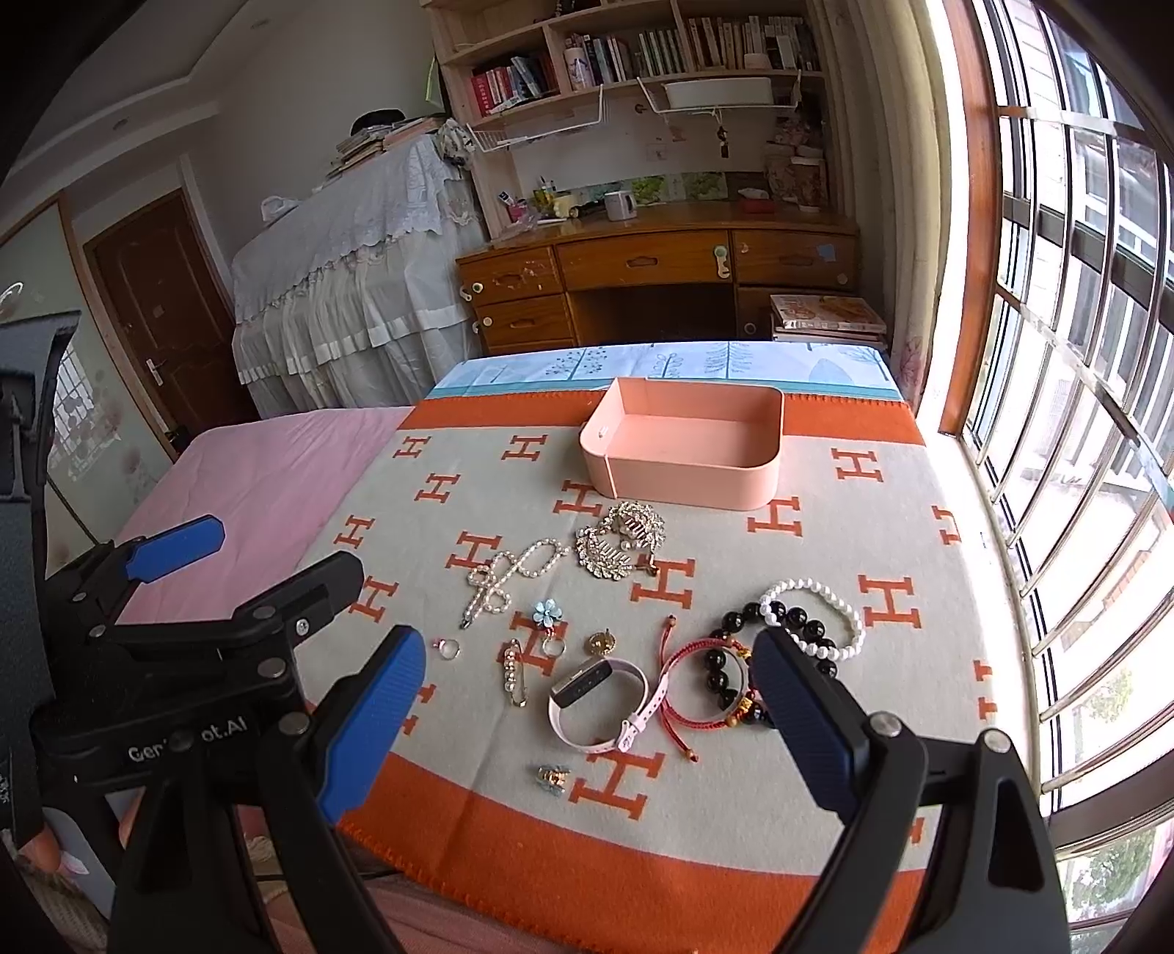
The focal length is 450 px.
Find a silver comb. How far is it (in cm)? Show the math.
Pixel: (620, 544)
Endpoints: (575, 541), (663, 541)
Size in the image = 663 − 575 = 88 px
Physical size ≈ 7.4 cm
Depth = focal length × physical size / size in the image = 450 × 7.4 / 88 = 37.8 cm
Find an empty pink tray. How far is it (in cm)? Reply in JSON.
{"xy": [690, 483], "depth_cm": 36.2}
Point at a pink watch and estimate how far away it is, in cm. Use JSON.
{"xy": [597, 697], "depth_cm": 27.7}
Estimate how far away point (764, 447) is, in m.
0.408
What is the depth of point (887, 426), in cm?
39.2
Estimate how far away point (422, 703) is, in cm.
29.6
